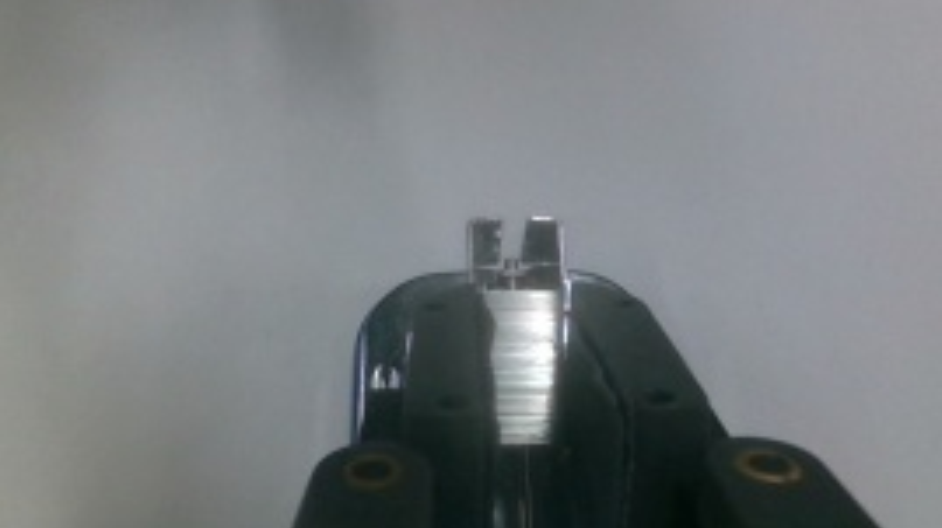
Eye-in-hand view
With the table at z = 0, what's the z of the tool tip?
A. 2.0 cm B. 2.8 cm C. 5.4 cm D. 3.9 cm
D
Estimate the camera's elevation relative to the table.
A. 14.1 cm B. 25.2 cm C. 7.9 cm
A
